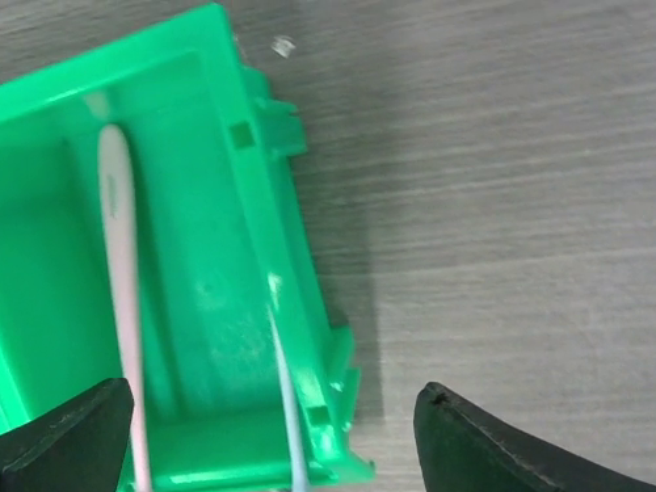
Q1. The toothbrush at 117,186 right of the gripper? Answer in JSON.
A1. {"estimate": false}

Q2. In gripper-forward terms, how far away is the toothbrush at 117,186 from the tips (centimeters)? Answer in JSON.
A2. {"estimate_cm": 11.5}

